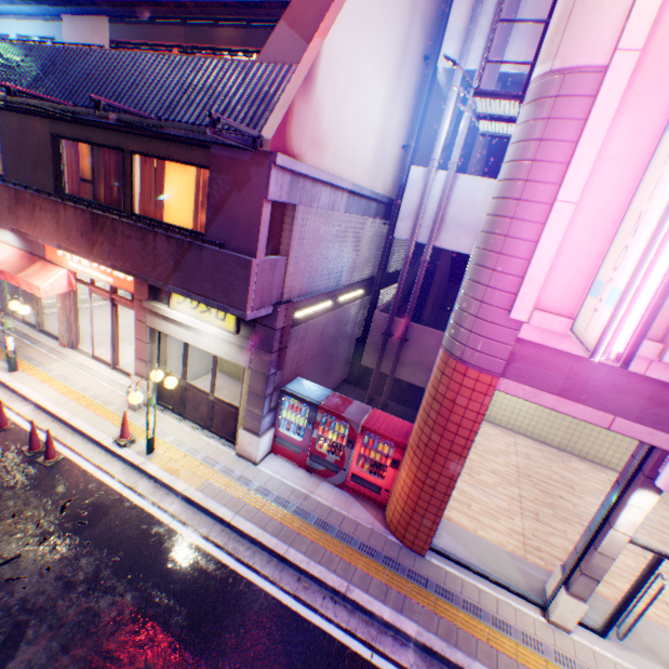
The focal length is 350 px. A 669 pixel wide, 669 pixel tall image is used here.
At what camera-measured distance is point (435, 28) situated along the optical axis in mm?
11046

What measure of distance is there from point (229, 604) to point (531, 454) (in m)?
10.7

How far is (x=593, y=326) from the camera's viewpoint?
4.17 meters

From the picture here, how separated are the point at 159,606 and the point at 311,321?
22.1 feet

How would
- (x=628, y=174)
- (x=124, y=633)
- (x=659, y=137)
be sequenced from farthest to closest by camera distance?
(x=124, y=633), (x=628, y=174), (x=659, y=137)

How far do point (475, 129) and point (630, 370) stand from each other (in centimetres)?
1673

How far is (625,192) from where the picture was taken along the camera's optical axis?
15.7 feet

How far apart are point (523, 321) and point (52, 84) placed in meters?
11.4

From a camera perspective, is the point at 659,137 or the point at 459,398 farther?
the point at 459,398

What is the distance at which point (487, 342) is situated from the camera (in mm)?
5953

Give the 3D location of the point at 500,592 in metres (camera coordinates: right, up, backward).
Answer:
(3.45, -5.36, -7.12)

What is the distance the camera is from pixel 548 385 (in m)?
5.76

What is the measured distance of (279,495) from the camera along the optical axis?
8296mm

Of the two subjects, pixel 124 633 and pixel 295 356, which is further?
pixel 295 356

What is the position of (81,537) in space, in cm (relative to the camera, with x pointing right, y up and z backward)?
(-489, -393, -667)

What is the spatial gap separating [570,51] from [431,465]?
7.01m

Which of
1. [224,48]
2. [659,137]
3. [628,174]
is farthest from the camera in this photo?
[224,48]

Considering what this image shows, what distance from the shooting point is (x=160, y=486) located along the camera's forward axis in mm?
8076

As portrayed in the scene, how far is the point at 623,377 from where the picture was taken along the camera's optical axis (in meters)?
5.31

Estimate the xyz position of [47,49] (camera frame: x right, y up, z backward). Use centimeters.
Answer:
(-721, 715, -876)

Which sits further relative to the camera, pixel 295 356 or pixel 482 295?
pixel 295 356

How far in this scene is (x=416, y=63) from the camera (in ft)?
34.7

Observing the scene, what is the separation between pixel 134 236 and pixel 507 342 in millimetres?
7887
